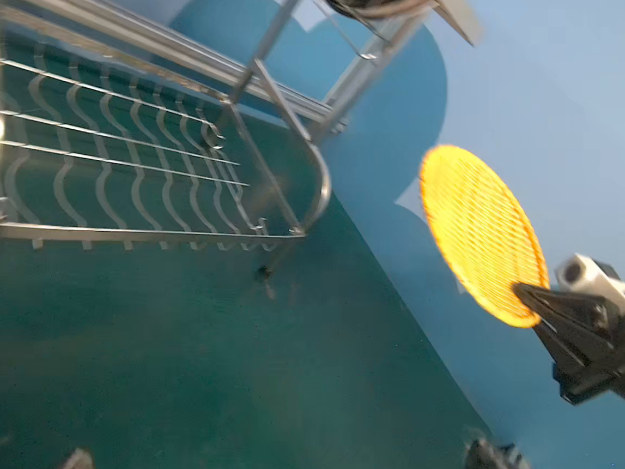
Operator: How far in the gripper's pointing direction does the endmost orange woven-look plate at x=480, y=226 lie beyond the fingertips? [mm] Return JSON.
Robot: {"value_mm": 255}
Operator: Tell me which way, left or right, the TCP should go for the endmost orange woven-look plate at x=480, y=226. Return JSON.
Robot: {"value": "right"}
